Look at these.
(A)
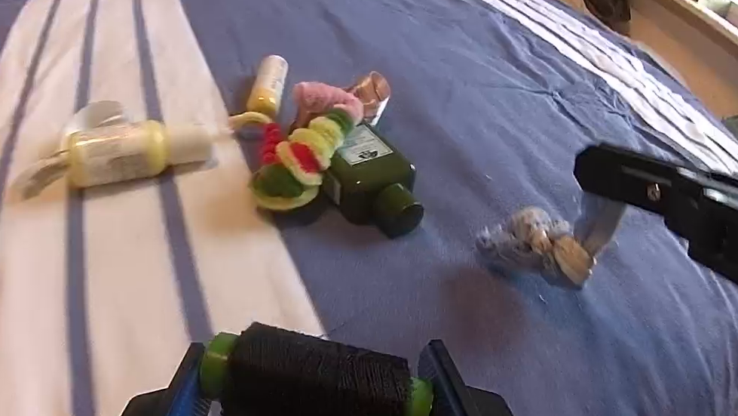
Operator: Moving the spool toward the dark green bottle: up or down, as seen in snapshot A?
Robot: up
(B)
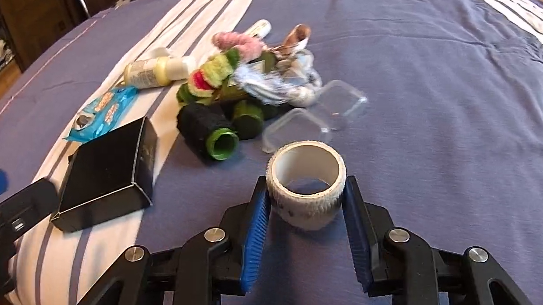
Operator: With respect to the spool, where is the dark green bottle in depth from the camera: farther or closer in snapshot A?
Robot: farther
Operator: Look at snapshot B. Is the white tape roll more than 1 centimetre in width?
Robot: yes
